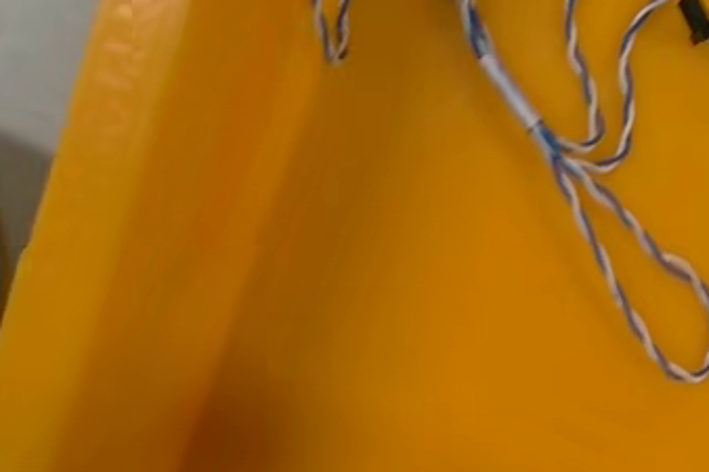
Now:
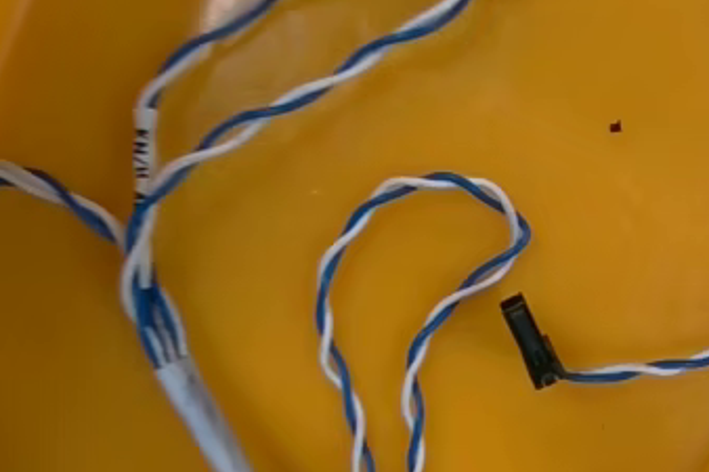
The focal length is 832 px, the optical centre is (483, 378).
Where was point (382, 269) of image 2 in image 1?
out of view
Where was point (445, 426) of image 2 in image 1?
[647, 90]
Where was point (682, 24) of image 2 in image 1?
out of view
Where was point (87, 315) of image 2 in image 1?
[433, 39]
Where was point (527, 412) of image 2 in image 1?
[696, 77]
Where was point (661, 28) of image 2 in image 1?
out of view
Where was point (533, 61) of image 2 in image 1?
out of view
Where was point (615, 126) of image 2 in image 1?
out of view
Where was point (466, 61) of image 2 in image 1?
out of view
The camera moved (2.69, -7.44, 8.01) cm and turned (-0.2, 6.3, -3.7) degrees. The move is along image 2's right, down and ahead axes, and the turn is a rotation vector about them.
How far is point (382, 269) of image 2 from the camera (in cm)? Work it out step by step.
Same point in image 1: out of view, so can't triangulate
Depth by eye: about 11.5 cm
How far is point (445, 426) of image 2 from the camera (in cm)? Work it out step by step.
Same point in image 1: (647, 90)
Lens distortion: small
With the camera's turn undone = (647, 90) rotated by (0.2, -6.3, 3.7) degrees = (572, 100)
Shift in y = 100 - 426 = -326 px
Pixels from centre = 100 - 378 = -278 px
Depth = (focal length * move down - pixels from centre * move ahead) / shift = (832 * (-7.44) - (-278) * 8.01) / (-326) = (-6190.08 - (-2226.78)) / (-326) = -3963.3 / (-326) = 12.2 cm
